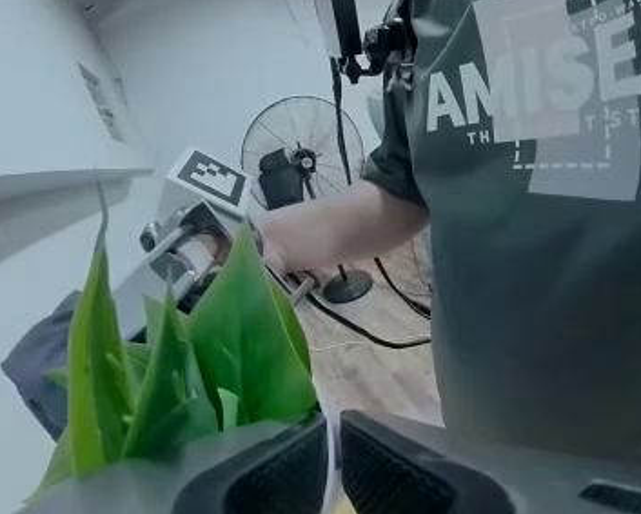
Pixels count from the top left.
Seen from the camera, the surface at (267, 307) lies at a depth of 104 mm.
Between the surface at (453, 440) and the surface at (463, 235), the distance is 147 mm.
Checking the surface at (396, 326) against the surface at (527, 298), the farther from the camera turns out to be the surface at (396, 326).
Between the surface at (394, 271) and the surface at (463, 235), the one lying at greater depth is the surface at (394, 271).
